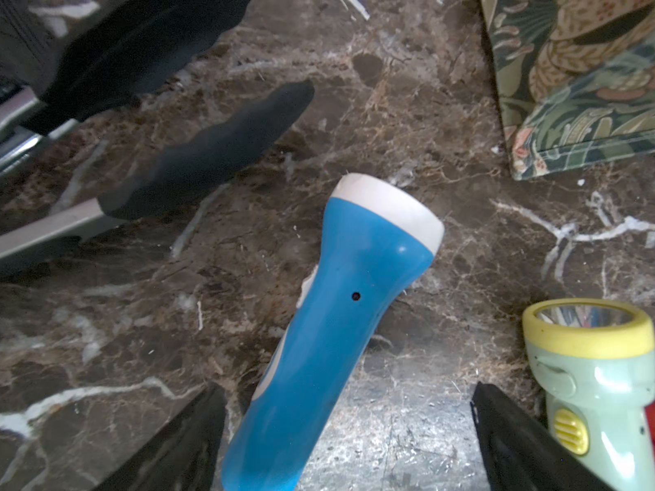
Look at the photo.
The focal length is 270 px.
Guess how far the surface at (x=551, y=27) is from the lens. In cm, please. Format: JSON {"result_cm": 12.4}
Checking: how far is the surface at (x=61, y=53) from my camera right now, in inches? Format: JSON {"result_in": 4.1}
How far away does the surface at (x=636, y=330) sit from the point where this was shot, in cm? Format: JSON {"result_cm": 9.6}
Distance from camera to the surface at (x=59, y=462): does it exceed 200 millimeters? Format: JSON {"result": false}
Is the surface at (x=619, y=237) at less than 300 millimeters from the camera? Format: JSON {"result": true}
